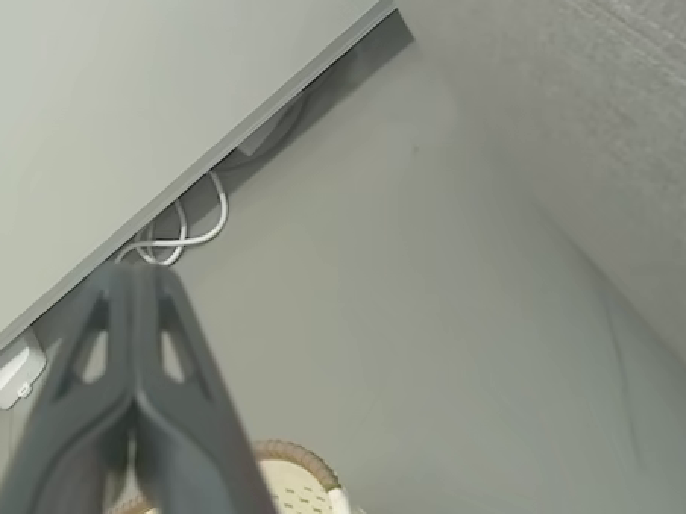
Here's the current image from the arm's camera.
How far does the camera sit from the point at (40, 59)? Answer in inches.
Approx. 27.3 inches.
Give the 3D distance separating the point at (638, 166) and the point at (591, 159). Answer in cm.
Approx. 3.2 centimetres.
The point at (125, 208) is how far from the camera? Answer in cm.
Approx. 84.0 centimetres.
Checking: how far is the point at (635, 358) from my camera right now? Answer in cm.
Approx. 56.9 centimetres.
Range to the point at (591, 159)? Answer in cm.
Approx. 30.0 centimetres.
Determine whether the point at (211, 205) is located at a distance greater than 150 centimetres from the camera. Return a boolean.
False
